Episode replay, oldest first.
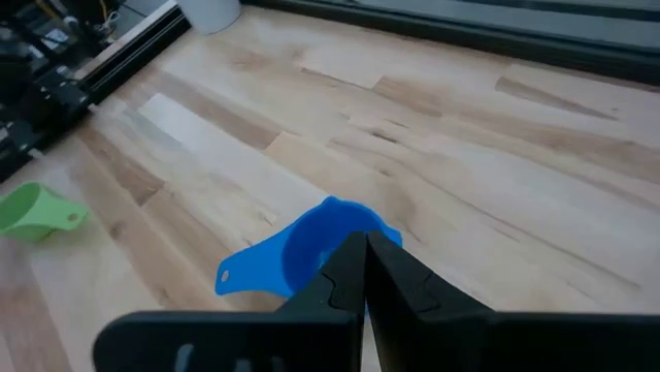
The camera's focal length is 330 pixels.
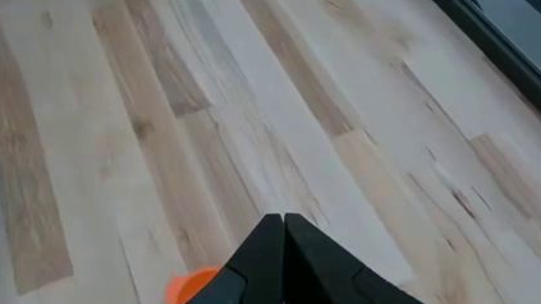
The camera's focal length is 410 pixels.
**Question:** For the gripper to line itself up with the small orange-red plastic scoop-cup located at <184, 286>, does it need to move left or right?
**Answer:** left

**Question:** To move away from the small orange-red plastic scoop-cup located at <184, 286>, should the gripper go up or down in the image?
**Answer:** up

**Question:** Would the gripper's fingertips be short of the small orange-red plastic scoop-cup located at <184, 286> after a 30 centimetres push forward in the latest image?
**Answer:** nope

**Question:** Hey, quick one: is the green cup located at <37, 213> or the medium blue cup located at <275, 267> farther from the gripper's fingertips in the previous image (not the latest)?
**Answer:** green cup

